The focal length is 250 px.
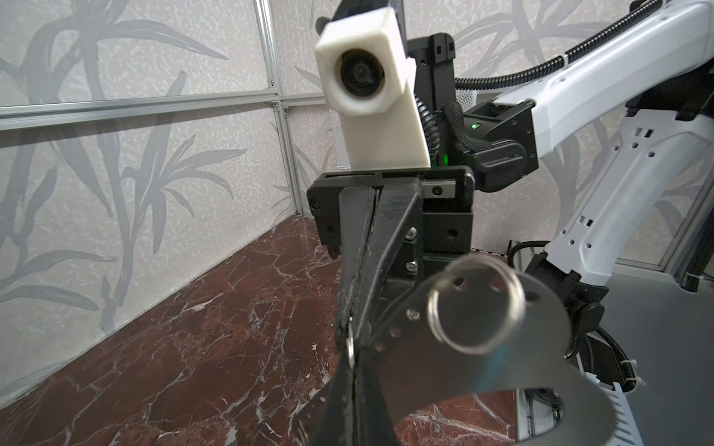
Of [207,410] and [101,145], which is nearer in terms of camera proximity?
[207,410]

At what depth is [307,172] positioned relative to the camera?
917mm

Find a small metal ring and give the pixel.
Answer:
(350, 348)

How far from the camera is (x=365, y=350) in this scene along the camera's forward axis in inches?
3.65

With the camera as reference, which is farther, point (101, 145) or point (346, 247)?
point (101, 145)

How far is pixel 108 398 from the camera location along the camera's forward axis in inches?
15.56

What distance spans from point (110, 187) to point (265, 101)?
0.45 metres

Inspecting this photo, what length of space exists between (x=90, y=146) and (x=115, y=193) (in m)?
0.09

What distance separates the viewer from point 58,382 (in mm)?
425

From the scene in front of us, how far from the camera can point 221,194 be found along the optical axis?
0.72 m

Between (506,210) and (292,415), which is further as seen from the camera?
(506,210)

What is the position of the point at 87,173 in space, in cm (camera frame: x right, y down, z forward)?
(-51.1, -8.6, 47.7)

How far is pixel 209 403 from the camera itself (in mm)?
377

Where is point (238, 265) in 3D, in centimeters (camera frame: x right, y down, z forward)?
(-31.6, 11.1, 67.7)

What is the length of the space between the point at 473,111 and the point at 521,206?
47.7 cm

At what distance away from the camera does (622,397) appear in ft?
1.12

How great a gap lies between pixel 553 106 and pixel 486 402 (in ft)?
1.17

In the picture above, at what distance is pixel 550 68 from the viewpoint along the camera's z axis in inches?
9.10
